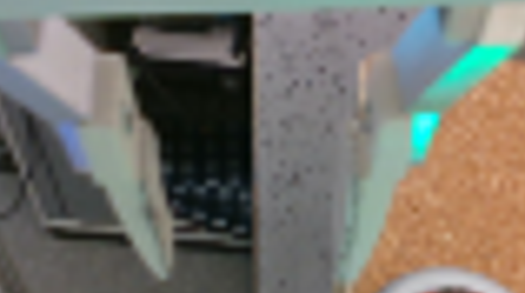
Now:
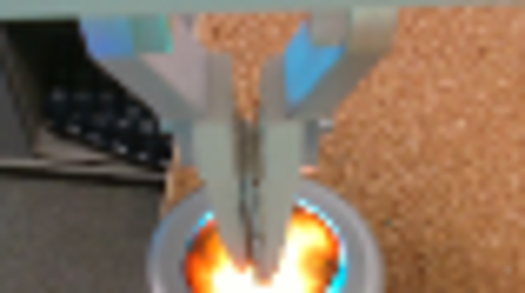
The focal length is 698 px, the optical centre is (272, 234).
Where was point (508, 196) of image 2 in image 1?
out of view
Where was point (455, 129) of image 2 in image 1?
out of view
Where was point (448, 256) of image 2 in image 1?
out of view
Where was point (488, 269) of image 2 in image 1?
out of view
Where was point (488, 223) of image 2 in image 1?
out of view
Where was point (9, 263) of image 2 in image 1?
out of view
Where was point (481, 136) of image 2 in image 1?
out of view
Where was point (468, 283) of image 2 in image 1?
out of view
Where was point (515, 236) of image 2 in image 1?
out of view
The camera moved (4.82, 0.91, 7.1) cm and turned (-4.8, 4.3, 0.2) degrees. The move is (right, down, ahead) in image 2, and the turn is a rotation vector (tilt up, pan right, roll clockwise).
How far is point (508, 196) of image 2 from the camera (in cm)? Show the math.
Match in image 1: out of view, so can't triangulate
Depth ≈ 25.1 cm
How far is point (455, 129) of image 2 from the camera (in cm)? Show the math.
Match in image 1: out of view, so can't triangulate
Depth ≈ 26.8 cm
